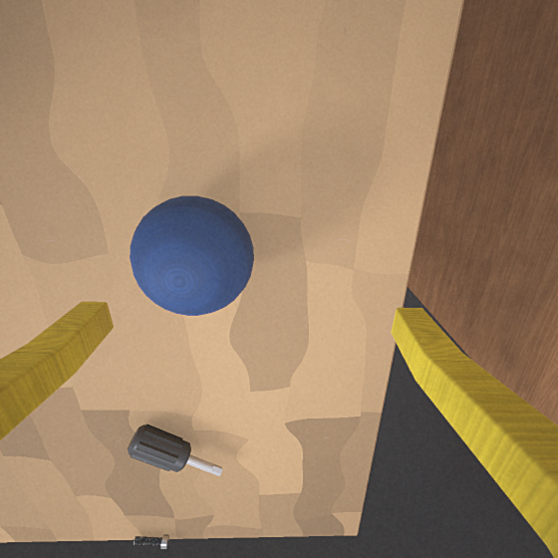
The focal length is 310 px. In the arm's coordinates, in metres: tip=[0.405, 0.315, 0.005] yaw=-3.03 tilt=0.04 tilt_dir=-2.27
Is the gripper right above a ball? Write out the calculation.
Ball: pixel (191, 255)
Spot straight below the gripper: (261, 233)
Gap right in the picture ≈ -0.030 m
Gap up in the picture ≈ 0.008 m, after correcting for the viewing angle (in raw pixels, the point is below the landing spot)
Picture right, in the arm's axes = (cos(yaw), sin(yaw)) = (cos(-3.03), sin(-3.03)) = (-0.994, -0.111)
Picture up, in the arm's axes = (-sin(yaw), cos(yaw)) = (0.111, -0.994)
Move = gap right * picture right + gap up * picture up = -0.030 * (-0.994, -0.111) + 0.008 * (0.111, -0.994) = (0.031, -0.005) m
New position = tip + move = (0.405, 0.315) + (0.031, -0.005) = (0.436, 0.310) m
Length of the move = sqrt(0.031^2 + (-0.005)^2) = 0.031 m
Lined up (within 0.02 m)? 0.031 >= 0.02, so no
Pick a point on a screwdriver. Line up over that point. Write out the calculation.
Screwdriver: pixel (165, 450)
Spot straight below the gripper: (261, 233)
Gap right in the picture ≈ -0.082 m
Gap up in the picture ≈ -0.186 m
Picture right, in the arm's axes = (cos(yaw), sin(yaw)) = (cos(-3.03), sin(-3.03)) = (-0.994, -0.111)
Picture up, in the arm's axes = (-sin(yaw), cos(yaw)) = (0.111, -0.994)
Move = gap right * picture right + gap up * picture up = -0.082 * (-0.994, -0.111) + (-0.186) * (0.111, -0.994) = (0.061, 0.194) m
New position = tip + move = (0.405, 0.315) + (0.061, 0.194) = (0.466, 0.509) m
Length of the move = sqrt(0.061^2 + 0.194^2) = 0.203 m
Lined up before moving (within 0.02 m)? 0.203 >= 0.02, so no
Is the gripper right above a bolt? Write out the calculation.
Bolt: pixel (152, 541)
Spot straight below the gripper: (261, 233)
Gap right in the picture ≈ -0.123 m
Gap up in the picture ≈ -0.356 m
Picture right, in the arm's axes = (cos(yaw), sin(yaw)) = (cos(-3.03), sin(-3.03)) = (-0.994, -0.111)
Picture up, in the arm's axes = (-sin(yaw), cos(yaw)) = (0.111, -0.994)
Move = gap right * picture right + gap up * picture up = -0.123 * (-0.994, -0.111) + (-0.356) * (0.111, -0.994) = (0.083, 0.368) m
New position = tip + move = (0.405, 0.315) + (0.083, 0.368) = (0.488, 0.683) m
Length of the move = sqrt(0.083^2 + 0.368^2) = 0.377 m
Lined up (within 0.02 m)? 0.377 >= 0.02, so no
